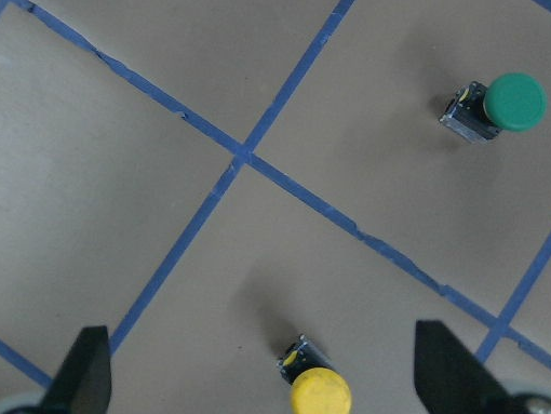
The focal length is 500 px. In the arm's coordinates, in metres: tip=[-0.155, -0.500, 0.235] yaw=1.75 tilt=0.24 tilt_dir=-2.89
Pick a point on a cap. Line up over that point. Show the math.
Cap: at (515, 99)
Where the gripper would land: (244, 266)
Error right in the image: about 0.177 m
Error up in the image: about 0.110 m
Image right, in the arm's axes = (cos(yaw), sin(yaw)) = (cos(1.75), sin(1.75)) = (-0.178, 0.984)
Image up, in the arm's axes = (-sin(yaw), cos(yaw)) = (-0.984, -0.178)
Move = error right * image right + error up * image up = 0.177 * (-0.178, 0.984) + 0.110 * (-0.984, -0.178) = (-0.140, 0.155) m
Target = tip + move = (-0.155, -0.500) + (-0.140, 0.155) = (-0.295, -0.345) m
Length of the move = sqrt((-0.140)^2 + 0.155^2) = 0.209 m
Already lined up (within 0.02 m)? 0.209 >= 0.02, so no
